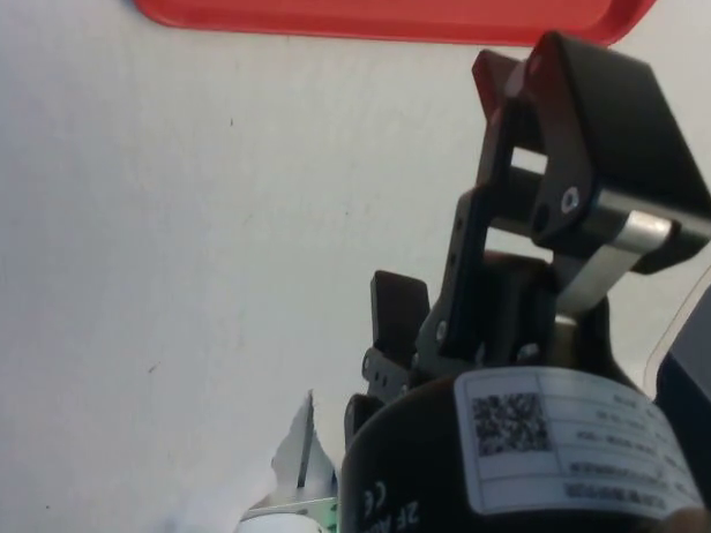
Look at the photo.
From this vantage point, how far off is the point at <290, 29>? (Unit: centimetres) Return JSON.
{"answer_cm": 45.6}
Which is nearest the camera out of the point at <375, 94> and the point at <438, 238>? Return JSON.
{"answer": "point at <375, 94>"}
Tell me the distance from the viewpoint to the point at <37, 422>. (Unit: centimetres) Return JSON.
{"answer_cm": 62.3}
Please report the distance between the lens and the point at <682, 112>. (Unit: centimetres) Return JSON.
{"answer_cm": 60.0}
The point at <293, 438> closer than 30 centimeters to the lens? Return JSON.
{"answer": false}
